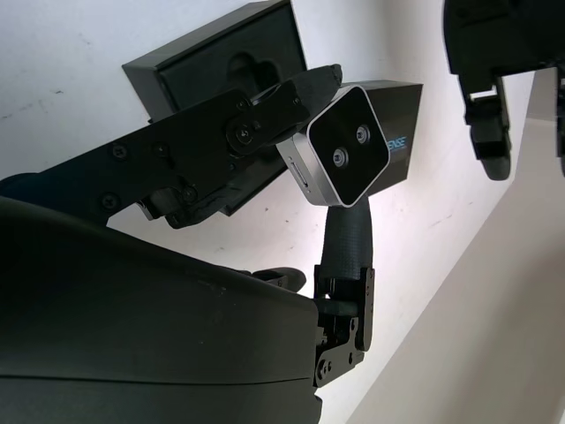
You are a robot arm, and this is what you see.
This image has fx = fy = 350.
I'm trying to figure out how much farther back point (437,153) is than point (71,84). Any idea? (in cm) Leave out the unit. 31.9
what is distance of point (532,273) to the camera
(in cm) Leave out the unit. 90.1
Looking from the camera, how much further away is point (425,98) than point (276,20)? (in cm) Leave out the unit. 22.0
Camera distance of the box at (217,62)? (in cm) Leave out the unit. 16.2
